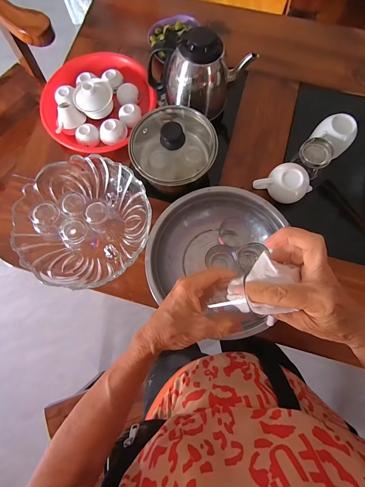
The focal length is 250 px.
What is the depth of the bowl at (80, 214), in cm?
44.7
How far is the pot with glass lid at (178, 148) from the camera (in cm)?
47.6
